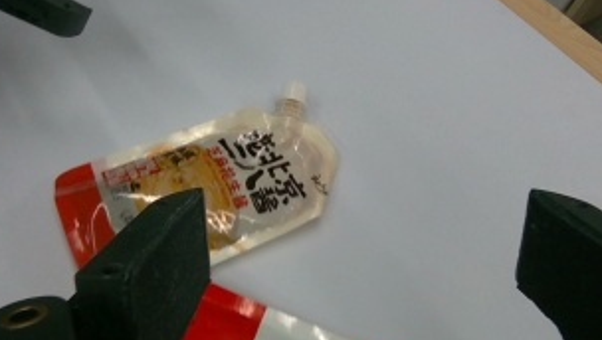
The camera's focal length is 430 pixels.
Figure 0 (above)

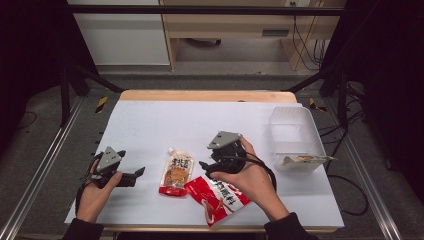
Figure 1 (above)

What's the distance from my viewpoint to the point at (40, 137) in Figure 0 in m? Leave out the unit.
0.274

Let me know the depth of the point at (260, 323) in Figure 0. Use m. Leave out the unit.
0.218

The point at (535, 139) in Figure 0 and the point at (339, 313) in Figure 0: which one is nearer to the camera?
point at (339, 313) in Figure 0

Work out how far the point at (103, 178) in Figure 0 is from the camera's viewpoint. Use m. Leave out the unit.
0.244

